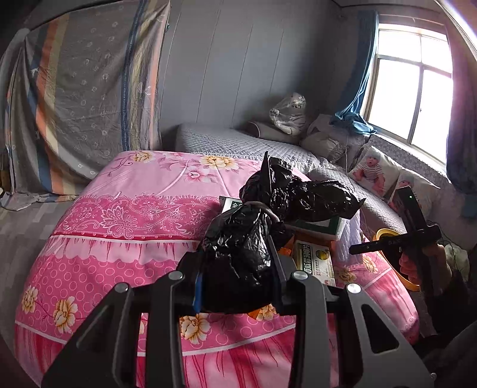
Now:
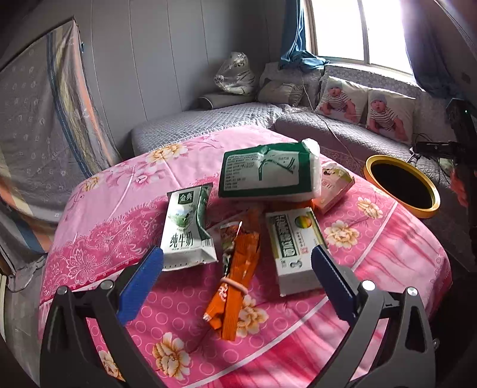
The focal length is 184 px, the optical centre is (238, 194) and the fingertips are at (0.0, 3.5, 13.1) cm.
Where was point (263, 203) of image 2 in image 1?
[295, 232]
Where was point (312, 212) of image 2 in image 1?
[328, 251]
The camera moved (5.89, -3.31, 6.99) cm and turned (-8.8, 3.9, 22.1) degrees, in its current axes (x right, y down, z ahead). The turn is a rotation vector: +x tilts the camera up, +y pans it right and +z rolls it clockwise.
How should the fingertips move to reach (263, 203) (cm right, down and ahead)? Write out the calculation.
Same point in image 1: (295, 232)
Lens distortion: too large to triangulate
Depth: about 28.2 cm
Right of the camera = (x - centre x) * depth / focal length = (263 - 238) * 28.2 / 184 = 3.8 cm
Down from the camera = (y - centre y) * depth / focal length = (203 - 194) * 28.2 / 184 = 1.4 cm
From the fingertips = (right, down, depth) - fingertips = (3.8, 1.4, 28.2) - (0.0, 3.5, 13.1) = (3.8, -2.1, 15.1) cm
Between the fingers? no
